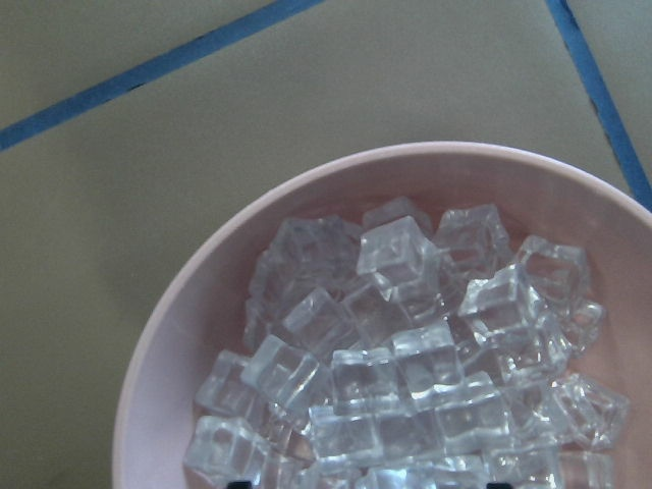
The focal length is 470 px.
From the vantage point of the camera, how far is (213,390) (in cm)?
19.2

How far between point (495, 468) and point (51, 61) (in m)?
0.279

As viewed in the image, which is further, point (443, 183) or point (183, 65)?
point (183, 65)

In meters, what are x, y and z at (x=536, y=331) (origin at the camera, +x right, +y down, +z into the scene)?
(0.080, 0.034, 0.180)

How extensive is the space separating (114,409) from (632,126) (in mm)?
301

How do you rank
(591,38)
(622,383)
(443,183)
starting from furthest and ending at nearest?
1. (591,38)
2. (622,383)
3. (443,183)

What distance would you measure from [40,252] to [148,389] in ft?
0.443

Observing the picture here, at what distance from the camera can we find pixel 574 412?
184mm

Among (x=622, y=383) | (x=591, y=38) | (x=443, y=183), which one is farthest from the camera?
(x=591, y=38)

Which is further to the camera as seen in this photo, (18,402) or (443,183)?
(18,402)

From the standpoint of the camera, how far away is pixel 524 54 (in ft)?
0.778

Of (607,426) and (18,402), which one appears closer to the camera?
(607,426)

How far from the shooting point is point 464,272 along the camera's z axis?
18.3 centimetres

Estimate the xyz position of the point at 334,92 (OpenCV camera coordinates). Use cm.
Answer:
(0.4, -7.7, 23.9)

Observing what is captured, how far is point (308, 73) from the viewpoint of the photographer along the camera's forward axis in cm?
23.9

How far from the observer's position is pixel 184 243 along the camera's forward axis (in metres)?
0.242

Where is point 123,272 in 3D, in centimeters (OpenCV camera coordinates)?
(-10.5, 1.5, 24.3)

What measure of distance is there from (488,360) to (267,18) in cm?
19.3

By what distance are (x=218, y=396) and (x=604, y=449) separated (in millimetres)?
160

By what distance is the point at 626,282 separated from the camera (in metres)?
0.171

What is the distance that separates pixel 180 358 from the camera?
169 mm

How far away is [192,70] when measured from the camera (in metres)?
0.240

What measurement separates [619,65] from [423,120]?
0.337 feet
